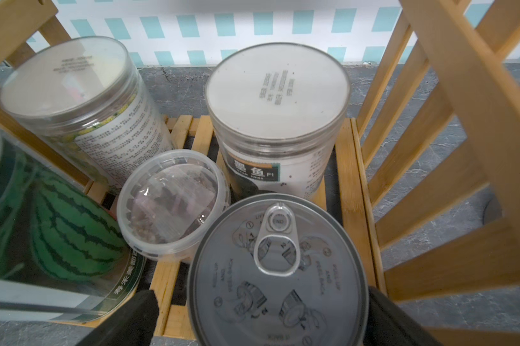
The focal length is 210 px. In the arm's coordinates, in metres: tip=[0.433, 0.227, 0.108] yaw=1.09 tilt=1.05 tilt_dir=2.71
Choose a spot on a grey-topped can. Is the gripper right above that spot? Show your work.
Grey-topped can: at (278, 281)
Where the gripper would land: (257, 306)
Error right in the picture ≈ 0.009 m
Error up in the picture ≈ 0.009 m
Picture right, in the arm's axes = (cos(yaw), sin(yaw)) = (cos(1.09), sin(1.09)) = (0.462, 0.887)
Picture up, in the arm's axes = (-sin(yaw), cos(yaw)) = (-0.887, 0.462)
Move = error right × picture right + error up × picture up = 0.009 × (0.462, 0.887) + 0.009 × (-0.887, 0.462) = (-0.004, 0.012) m
New position = tip + move = (0.433, 0.227) + (-0.004, 0.012) = (0.429, 0.239) m
Length of the move = √((-0.004)² + 0.012²) = 0.013 m
Lined up (within 0.02 m)? 0.013 < 0.02, so yes
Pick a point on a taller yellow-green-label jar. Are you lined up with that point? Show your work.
Taller yellow-green-label jar: at (68, 79)
Where the gripper would land: (257, 306)
Error right in the picture ≈ -0.130 m
Error up in the picture ≈ 0.125 m
Picture right, in the arm's axes = (cos(yaw), sin(yaw)) = (cos(1.09), sin(1.09)) = (0.462, 0.887)
Picture up, in the arm's axes = (-sin(yaw), cos(yaw)) = (-0.887, 0.462)
Move = error right × picture right + error up × picture up = -0.130 × (0.462, 0.887) + 0.125 × (-0.887, 0.462) = (-0.171, -0.058) m
New position = tip + move = (0.433, 0.227) + (-0.171, -0.058) = (0.262, 0.169) m
Length of the move = √((-0.171)² + (-0.058)²) = 0.181 m
Lined up (within 0.02 m)? 0.181 ≥ 0.02, so no
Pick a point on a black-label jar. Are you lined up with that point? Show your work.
Black-label jar: at (278, 86)
Where the gripper would land: (257, 306)
Error right in the picture ≈ 0.013 m
Error up in the picture ≈ 0.107 m
Picture right, in the arm's axes = (cos(yaw), sin(yaw)) = (cos(1.09), sin(1.09)) = (0.462, 0.887)
Picture up, in the arm's axes = (-sin(yaw), cos(yaw)) = (-0.887, 0.462)
Move = error right × picture right + error up × picture up = 0.013 × (0.462, 0.887) + 0.107 × (-0.887, 0.462) = (-0.089, 0.061) m
New position = tip + move = (0.433, 0.227) + (-0.089, 0.061) = (0.344, 0.288) m
Length of the move = √((-0.089)² + 0.061²) = 0.108 m
Lined up (within 0.02 m)? 0.108 ≥ 0.02, so no
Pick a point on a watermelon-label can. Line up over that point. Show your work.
Watermelon-label can: at (37, 225)
Where the gripper would land: (257, 306)
Error right in the picture ≈ -0.099 m
Error up in the picture ≈ 0.028 m
Picture right, in the arm's axes = (cos(yaw), sin(yaw)) = (cos(1.09), sin(1.09)) = (0.462, 0.887)
Picture up, in the arm's axes = (-sin(yaw), cos(yaw)) = (-0.887, 0.462)
Move = error right × picture right + error up × picture up = -0.099 × (0.462, 0.887) + 0.028 × (-0.887, 0.462) = (-0.071, -0.075) m
New position = tip + move = (0.433, 0.227) + (-0.071, -0.075) = (0.362, 0.152) m
Length of the move = √((-0.071)² + (-0.075)²) = 0.103 m
Lined up to begin with (within 0.02 m)? 0.103 ≥ 0.02, so no
